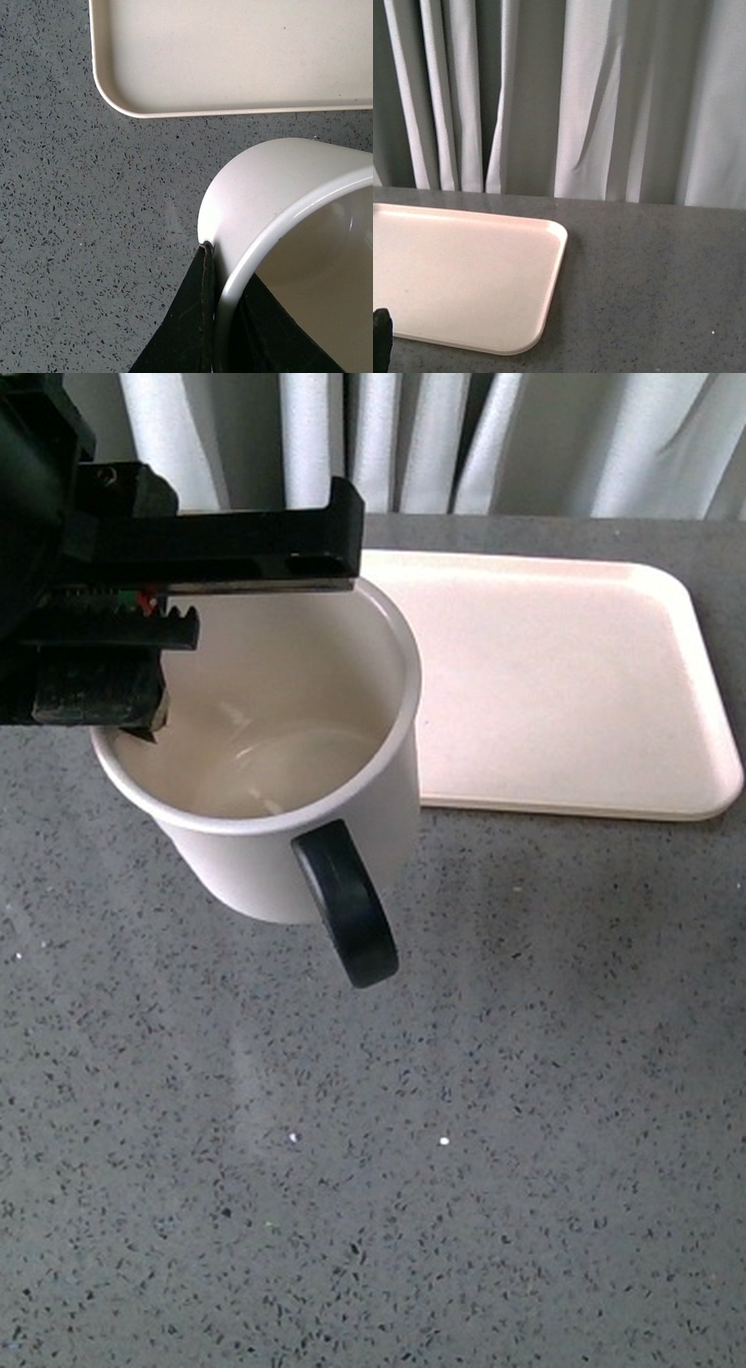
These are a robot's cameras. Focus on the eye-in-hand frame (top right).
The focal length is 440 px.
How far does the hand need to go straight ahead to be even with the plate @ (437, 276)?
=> 32.5 cm
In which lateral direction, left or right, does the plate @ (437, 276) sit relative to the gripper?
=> Left
